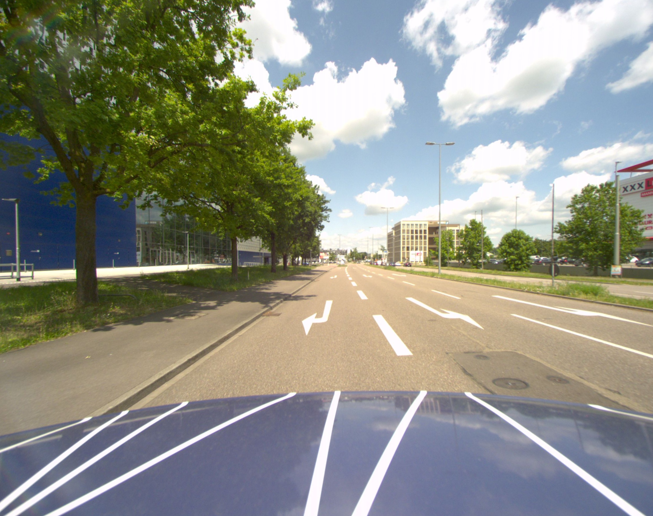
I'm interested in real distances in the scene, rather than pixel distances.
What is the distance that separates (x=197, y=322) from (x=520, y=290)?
43.2 feet

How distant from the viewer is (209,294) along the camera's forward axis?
483 inches

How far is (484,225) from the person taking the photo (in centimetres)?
5075

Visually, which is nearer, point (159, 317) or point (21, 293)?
point (159, 317)

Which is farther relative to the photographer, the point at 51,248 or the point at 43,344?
the point at 51,248

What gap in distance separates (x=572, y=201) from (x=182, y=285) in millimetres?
38613

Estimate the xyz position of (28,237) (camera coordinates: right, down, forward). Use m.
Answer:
(-22.52, -1.53, 20.44)

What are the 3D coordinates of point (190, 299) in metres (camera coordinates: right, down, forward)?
(-5.66, 1.73, 10.91)

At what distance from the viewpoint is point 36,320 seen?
6982mm

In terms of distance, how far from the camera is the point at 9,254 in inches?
759

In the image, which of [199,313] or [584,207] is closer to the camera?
[199,313]

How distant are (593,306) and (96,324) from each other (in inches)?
563

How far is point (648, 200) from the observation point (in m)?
67.2

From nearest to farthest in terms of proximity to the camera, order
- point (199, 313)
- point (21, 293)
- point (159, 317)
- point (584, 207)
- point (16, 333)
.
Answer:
point (16, 333), point (159, 317), point (199, 313), point (21, 293), point (584, 207)

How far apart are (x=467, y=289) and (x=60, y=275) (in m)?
26.8

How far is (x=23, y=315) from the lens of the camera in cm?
719

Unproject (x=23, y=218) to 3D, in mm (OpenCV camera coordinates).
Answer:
(-22612, -2898, 20259)

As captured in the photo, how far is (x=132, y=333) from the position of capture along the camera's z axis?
5897 mm

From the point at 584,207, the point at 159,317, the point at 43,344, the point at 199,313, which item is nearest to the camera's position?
the point at 43,344

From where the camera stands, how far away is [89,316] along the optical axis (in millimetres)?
7261

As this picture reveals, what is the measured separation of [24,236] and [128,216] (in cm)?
1026

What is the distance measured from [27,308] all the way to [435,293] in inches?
582

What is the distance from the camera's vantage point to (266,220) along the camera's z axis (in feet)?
56.6
